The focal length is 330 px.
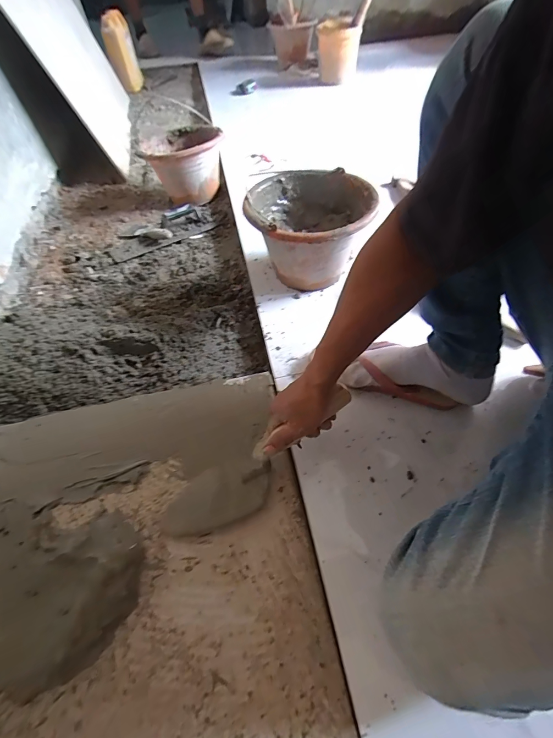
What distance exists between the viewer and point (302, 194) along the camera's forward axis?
2.393 ft

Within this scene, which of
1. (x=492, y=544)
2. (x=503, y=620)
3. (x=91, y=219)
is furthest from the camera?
(x=91, y=219)

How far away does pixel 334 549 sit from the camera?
1.397 ft

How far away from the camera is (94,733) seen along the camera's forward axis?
336 millimetres

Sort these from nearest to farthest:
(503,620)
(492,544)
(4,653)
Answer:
(503,620) < (492,544) < (4,653)

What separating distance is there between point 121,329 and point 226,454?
34.4 cm

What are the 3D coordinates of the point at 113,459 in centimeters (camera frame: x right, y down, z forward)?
(-24.7, 13.7, 50.5)

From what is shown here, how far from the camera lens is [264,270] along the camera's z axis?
0.781m

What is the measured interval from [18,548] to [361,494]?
1.521 feet

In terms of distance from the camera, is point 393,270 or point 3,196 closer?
point 393,270

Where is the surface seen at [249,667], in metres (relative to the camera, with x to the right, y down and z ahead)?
(-0.029, 0.323, 0.361)

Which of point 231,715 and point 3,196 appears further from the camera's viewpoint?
point 3,196

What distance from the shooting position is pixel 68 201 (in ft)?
3.932

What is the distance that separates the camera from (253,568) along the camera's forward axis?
16.35 inches

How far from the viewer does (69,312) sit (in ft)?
2.572

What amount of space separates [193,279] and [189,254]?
0.128 meters

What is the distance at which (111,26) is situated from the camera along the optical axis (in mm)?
1926

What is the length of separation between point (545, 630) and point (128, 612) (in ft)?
1.347

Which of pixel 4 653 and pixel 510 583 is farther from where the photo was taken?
pixel 4 653

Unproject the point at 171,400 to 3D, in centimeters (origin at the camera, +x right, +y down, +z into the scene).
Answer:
(-18.0, 5.4, 57.3)

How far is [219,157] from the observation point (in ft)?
3.363

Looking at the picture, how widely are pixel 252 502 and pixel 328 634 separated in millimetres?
168

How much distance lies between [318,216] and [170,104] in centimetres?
172.9
